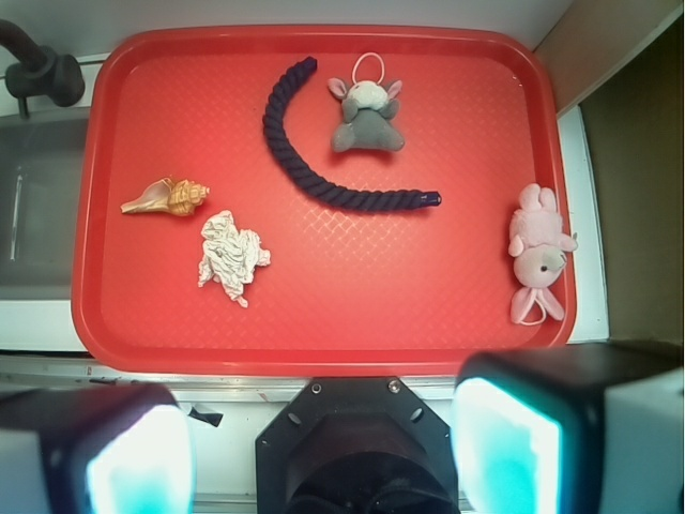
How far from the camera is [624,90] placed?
0.27m

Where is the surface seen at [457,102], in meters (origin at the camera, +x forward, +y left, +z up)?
(0.305, -0.117, 0.141)

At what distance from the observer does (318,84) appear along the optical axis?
0.30 m

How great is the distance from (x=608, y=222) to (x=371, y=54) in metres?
0.26

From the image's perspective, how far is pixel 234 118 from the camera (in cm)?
29.8

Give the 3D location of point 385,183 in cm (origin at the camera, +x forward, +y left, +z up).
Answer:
(29.4, -5.0, 6.6)

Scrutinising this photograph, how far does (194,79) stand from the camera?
30.2 cm

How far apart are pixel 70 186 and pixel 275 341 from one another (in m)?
0.23

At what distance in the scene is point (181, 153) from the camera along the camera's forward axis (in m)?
0.29

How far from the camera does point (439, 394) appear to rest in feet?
0.91

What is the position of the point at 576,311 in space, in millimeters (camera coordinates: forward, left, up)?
(273, -202, -39)

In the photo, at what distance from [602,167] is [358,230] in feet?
0.76

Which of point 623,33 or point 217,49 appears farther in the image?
point 217,49

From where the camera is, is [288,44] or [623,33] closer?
[623,33]

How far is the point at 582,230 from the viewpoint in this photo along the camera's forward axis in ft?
0.99

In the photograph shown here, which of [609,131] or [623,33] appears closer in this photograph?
[623,33]

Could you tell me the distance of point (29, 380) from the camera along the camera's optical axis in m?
0.27

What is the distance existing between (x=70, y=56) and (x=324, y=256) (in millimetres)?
297

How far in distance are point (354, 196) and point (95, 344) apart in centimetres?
23.0

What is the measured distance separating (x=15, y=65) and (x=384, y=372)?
1.318 ft

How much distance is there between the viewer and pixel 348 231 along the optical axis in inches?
11.35
